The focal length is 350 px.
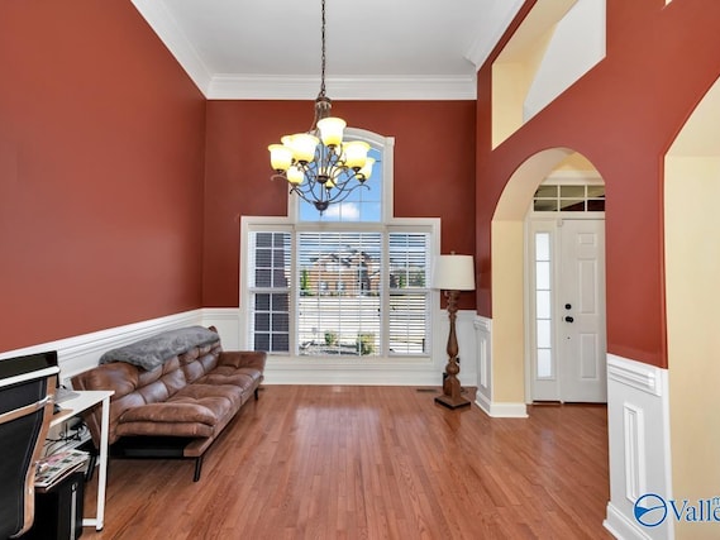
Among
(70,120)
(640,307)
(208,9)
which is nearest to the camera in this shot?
(640,307)

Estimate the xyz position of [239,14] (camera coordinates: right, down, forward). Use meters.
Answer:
(-1.19, -2.52, 3.42)

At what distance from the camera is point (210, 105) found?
4.60 meters

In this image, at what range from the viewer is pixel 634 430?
1.86 metres

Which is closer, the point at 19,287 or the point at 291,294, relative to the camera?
the point at 19,287

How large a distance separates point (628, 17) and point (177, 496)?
3.94 m

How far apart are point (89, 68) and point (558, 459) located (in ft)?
15.1

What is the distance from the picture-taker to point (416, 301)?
15.4 ft

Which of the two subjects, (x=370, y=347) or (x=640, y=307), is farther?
(x=370, y=347)

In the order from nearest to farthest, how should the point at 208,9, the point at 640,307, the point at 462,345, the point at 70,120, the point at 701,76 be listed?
the point at 701,76 < the point at 640,307 < the point at 70,120 < the point at 208,9 < the point at 462,345

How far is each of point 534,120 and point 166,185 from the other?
3568mm

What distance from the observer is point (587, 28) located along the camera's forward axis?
2.86 m

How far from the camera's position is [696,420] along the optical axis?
1663 mm

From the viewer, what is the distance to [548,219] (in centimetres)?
403

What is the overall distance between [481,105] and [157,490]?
185 inches

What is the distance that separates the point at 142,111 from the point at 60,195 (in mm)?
1328

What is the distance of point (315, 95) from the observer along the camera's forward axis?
4.58 meters

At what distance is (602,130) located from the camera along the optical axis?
2.11m

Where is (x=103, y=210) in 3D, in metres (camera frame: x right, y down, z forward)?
(-1.97, -0.46, 2.65)

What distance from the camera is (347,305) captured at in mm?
4656

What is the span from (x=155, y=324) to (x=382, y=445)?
2421 millimetres

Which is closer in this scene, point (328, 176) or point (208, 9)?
point (328, 176)

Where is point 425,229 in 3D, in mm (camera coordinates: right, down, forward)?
(880, -544, 4654)
